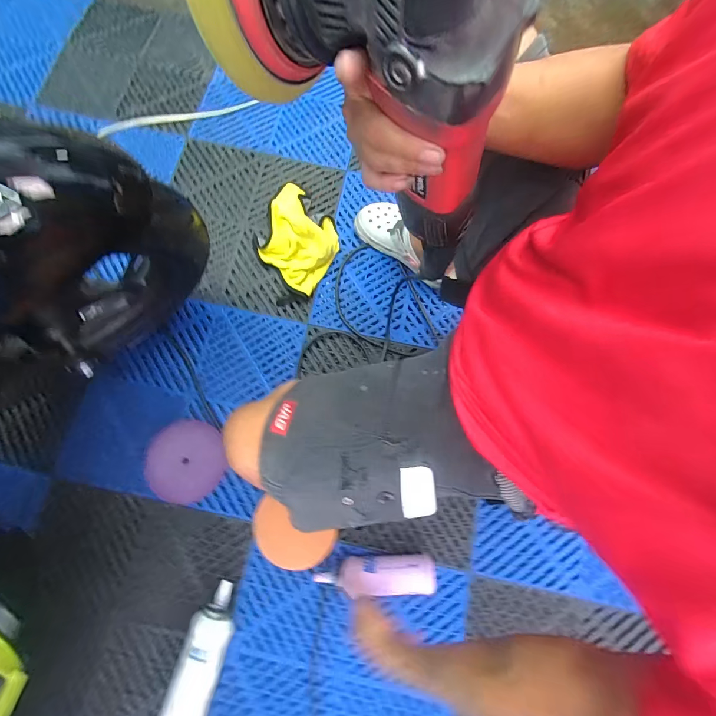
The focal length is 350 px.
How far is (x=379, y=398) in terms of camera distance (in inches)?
16.82

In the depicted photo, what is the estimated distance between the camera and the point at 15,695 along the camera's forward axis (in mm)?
360

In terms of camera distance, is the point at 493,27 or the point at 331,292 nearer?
the point at 493,27

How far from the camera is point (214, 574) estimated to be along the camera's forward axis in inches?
26.09

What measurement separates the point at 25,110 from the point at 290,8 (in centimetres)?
114.4

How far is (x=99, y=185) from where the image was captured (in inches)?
14.11

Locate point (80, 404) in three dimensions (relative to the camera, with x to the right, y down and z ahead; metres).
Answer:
(-0.540, 0.087, 0.660)

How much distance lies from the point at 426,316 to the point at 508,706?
0.62 m

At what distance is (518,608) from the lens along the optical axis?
26.53 inches

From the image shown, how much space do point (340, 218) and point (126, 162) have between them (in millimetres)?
527

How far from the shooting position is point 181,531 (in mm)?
674

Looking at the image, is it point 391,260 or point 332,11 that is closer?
point 332,11

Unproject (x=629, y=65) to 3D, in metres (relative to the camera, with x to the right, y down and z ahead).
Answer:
(0.218, -0.237, 0.281)

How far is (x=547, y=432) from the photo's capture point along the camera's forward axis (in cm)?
23.0

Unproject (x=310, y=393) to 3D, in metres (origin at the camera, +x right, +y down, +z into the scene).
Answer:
(-0.065, 0.045, 0.458)

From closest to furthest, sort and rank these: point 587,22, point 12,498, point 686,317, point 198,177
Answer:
point 686,317 < point 12,498 < point 198,177 < point 587,22

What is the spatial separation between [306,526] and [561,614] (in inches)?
22.12

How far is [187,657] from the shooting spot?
583mm

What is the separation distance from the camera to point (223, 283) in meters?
0.78

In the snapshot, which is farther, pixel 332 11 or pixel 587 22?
pixel 587 22

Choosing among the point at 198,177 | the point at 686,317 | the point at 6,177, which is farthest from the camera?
the point at 198,177

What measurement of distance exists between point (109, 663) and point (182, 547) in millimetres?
210

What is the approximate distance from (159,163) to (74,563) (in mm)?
877
